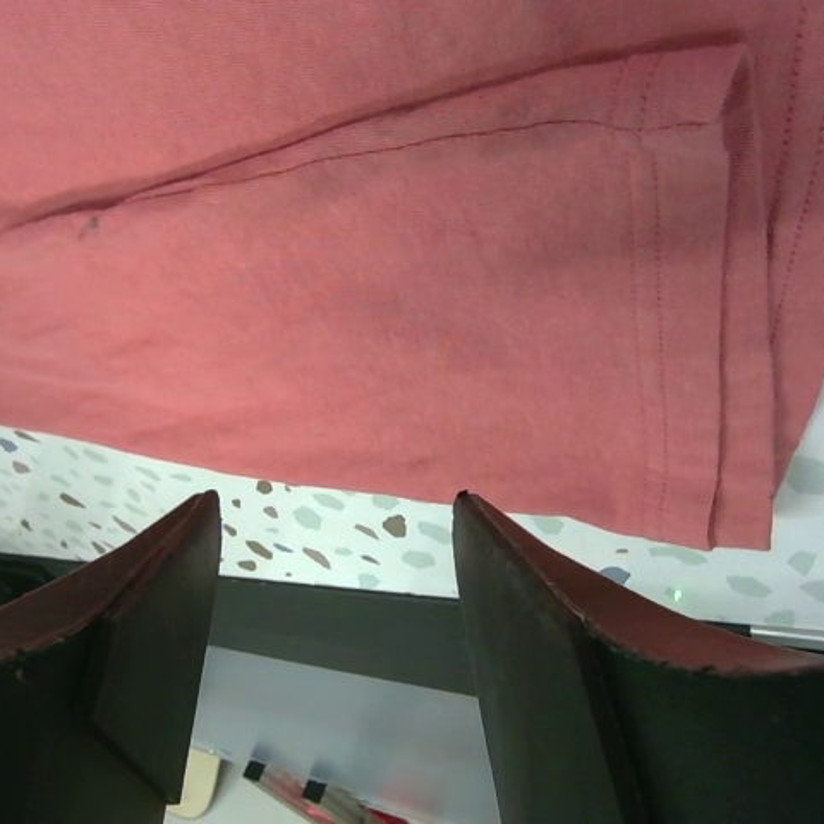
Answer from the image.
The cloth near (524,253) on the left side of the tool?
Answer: Nope
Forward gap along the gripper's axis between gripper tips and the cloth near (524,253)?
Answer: Approximately 65 mm
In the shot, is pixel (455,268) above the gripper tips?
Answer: Yep
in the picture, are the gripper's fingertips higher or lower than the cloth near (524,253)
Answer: Lower
